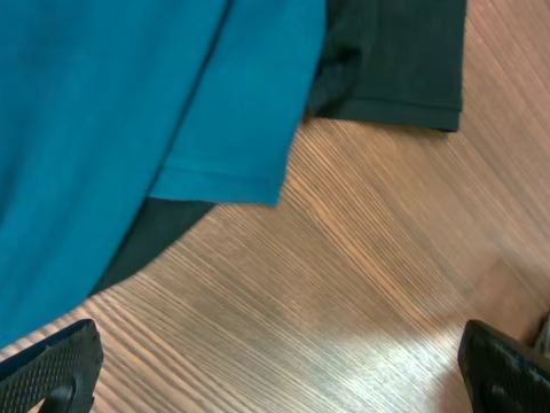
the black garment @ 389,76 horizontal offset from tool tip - Right: 7 cm
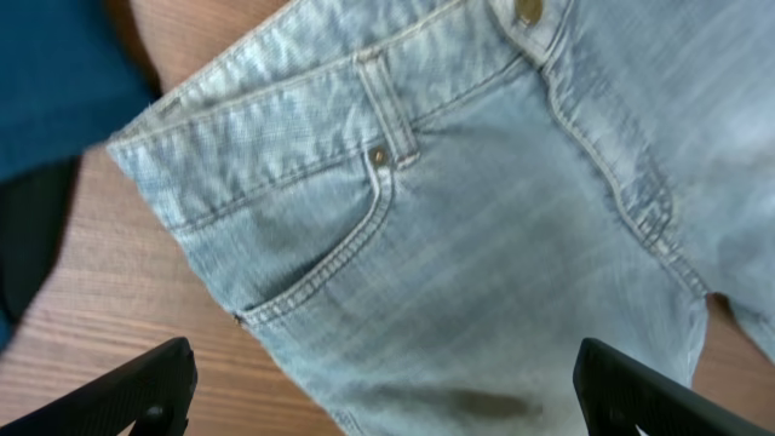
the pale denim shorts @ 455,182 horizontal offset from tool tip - Right: 4 cm
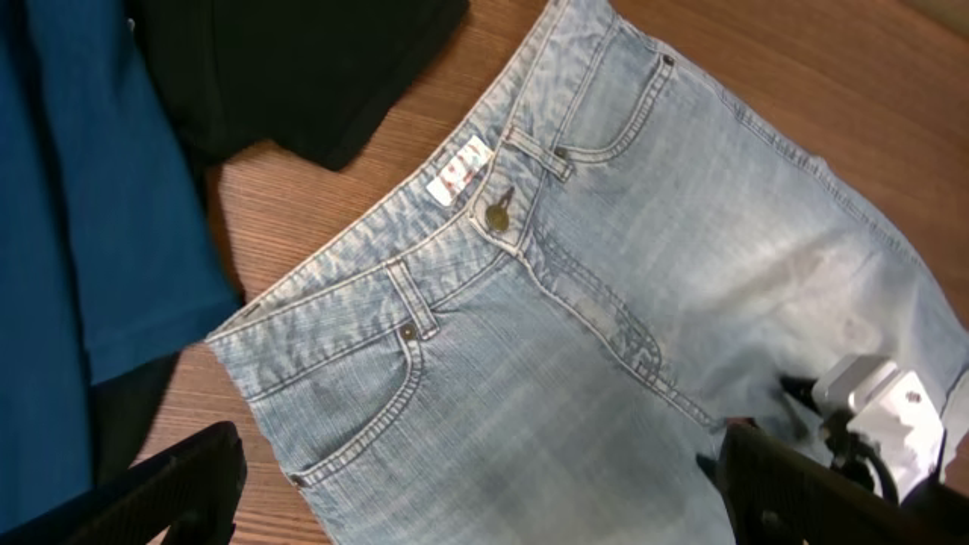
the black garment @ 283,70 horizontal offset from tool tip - Left: 12 cm
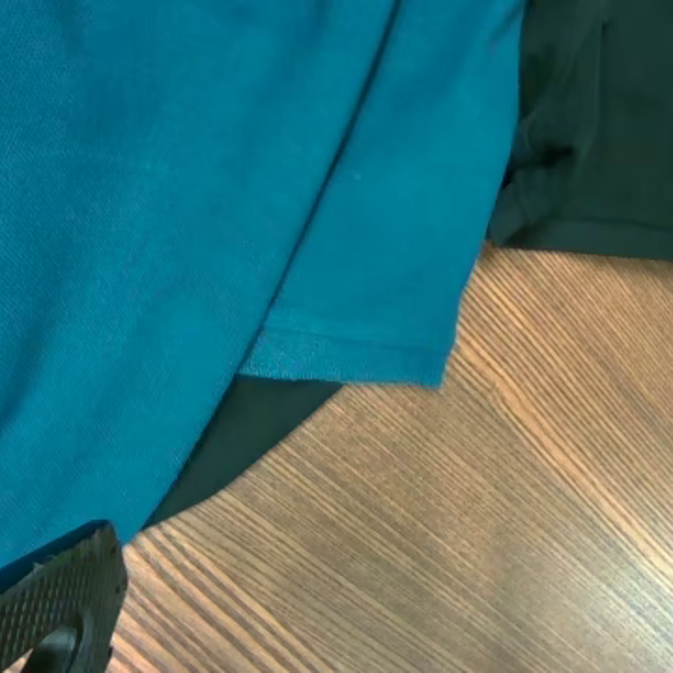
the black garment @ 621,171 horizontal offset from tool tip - Right: 9 cm
